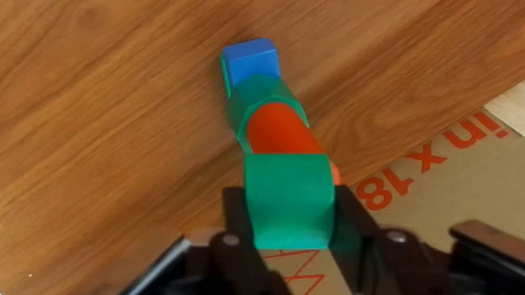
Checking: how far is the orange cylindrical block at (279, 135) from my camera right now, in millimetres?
roughly 218mm
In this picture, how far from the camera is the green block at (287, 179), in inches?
roughly 6.2in
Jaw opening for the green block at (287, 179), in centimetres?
roughly 2.8cm
